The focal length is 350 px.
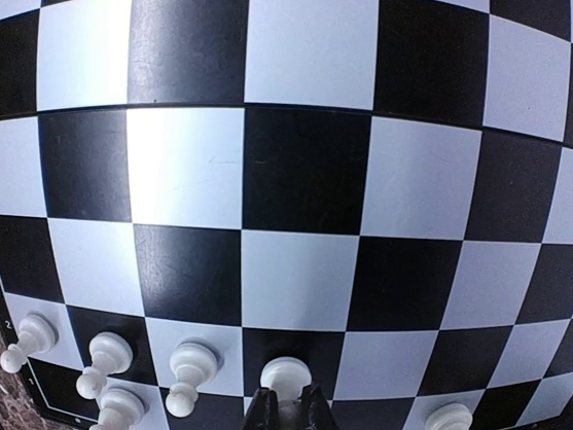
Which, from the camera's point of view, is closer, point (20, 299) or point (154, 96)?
point (154, 96)

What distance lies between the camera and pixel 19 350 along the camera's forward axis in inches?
3.58

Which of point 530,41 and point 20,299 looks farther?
point 20,299

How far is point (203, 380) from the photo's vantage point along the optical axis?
10.0 cm

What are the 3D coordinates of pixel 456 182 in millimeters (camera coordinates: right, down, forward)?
(46, -9, 88)

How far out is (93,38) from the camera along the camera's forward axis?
0.253 feet

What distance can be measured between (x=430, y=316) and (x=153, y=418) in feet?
0.367

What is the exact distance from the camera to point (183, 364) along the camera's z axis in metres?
0.099

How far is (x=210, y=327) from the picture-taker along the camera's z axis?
4.06 inches

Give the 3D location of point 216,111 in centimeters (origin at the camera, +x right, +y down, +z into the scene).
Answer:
(-1.7, -2.6, 8.4)

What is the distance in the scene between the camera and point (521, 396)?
0.382 ft

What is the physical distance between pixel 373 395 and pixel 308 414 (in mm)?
45

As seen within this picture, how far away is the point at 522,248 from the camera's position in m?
0.094

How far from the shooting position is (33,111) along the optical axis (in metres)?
0.083

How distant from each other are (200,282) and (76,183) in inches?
1.84

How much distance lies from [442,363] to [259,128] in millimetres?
98

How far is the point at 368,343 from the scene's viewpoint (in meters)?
0.104

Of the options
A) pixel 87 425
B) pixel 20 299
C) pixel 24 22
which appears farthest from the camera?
pixel 87 425

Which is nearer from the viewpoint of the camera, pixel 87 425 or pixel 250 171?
pixel 250 171

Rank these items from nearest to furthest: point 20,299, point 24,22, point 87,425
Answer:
1. point 24,22
2. point 20,299
3. point 87,425

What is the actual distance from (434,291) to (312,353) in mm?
43

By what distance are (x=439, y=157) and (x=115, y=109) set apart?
0.087 m

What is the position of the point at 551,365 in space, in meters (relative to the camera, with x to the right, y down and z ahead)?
(0.113, 0.064, 0.111)
